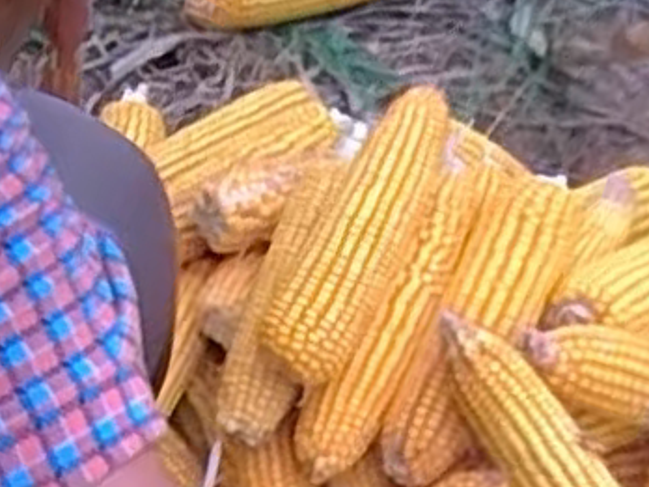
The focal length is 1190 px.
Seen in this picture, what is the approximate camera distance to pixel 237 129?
910mm

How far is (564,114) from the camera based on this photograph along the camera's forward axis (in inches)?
41.72

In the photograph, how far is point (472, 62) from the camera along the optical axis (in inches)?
43.06

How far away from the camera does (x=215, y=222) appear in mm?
791

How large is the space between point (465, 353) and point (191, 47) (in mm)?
477

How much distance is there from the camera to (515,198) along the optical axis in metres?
0.762

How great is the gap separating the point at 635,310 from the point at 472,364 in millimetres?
124

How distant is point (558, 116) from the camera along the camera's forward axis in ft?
3.450

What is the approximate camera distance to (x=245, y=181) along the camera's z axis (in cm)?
80.5

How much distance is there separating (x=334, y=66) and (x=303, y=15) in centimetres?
6.9

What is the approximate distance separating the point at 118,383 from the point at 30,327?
31 millimetres

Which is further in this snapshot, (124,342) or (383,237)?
(383,237)

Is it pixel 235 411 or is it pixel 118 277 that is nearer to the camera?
pixel 118 277

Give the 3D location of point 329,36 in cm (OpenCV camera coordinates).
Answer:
(0.3, -18.3, 108.1)

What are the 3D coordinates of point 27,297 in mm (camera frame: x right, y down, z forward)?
(-84, 15, 332)

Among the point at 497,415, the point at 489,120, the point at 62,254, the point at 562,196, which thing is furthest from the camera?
the point at 489,120

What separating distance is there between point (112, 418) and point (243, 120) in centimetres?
60.4

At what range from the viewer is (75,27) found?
0.628 metres

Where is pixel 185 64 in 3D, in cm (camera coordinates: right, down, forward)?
(-12.0, -15.4, 103.1)

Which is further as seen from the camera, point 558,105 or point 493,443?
point 558,105

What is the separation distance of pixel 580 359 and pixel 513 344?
0.122 ft

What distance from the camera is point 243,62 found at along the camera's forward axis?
3.352 ft

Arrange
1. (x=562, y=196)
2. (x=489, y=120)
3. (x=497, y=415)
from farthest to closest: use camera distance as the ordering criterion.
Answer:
(x=489, y=120) > (x=562, y=196) > (x=497, y=415)
